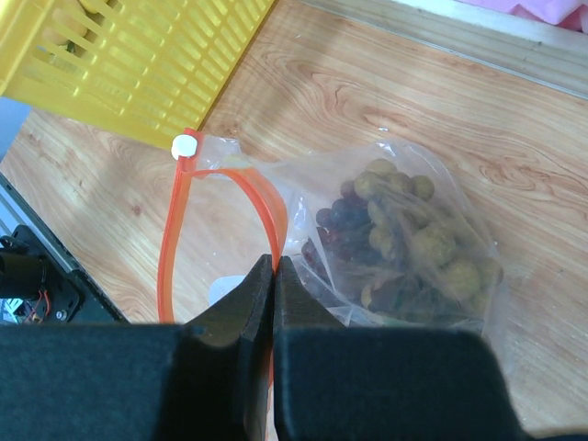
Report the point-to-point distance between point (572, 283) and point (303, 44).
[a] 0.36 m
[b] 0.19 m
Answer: a
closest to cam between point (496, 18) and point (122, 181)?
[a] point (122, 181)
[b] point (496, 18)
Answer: b
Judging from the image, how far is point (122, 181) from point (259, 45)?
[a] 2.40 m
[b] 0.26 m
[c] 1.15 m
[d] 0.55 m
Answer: b
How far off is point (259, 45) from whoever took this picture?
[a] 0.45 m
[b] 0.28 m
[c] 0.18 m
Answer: a
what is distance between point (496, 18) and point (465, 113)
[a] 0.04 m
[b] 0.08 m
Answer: b
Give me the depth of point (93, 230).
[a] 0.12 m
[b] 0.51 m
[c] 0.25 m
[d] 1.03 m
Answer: b
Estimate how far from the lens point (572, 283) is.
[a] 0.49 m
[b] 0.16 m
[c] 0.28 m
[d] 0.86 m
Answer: c
